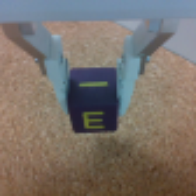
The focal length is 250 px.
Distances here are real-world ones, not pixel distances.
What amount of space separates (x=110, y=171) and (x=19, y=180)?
3.23 inches

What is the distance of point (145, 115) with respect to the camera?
26.9 centimetres

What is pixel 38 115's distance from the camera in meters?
0.260

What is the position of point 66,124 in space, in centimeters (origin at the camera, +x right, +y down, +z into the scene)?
(-3.5, 2.8, 25.6)

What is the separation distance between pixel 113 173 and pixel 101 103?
0.276ft

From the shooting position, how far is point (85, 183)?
223mm

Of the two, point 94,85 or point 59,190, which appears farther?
point 59,190

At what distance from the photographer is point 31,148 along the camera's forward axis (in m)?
0.239

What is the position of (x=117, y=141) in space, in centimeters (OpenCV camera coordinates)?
(1.8, 4.4, 24.9)

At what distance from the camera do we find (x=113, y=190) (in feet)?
0.726

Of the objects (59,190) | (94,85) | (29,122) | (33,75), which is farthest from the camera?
(33,75)

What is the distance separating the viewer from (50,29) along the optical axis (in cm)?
34.1

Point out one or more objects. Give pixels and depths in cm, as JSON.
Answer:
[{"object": "purple block", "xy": [94, 106], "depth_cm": 18.0}]

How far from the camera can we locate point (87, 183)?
8.78 inches

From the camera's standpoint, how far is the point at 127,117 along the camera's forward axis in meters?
0.265

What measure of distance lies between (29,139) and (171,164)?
5.56 inches

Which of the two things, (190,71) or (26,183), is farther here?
(190,71)
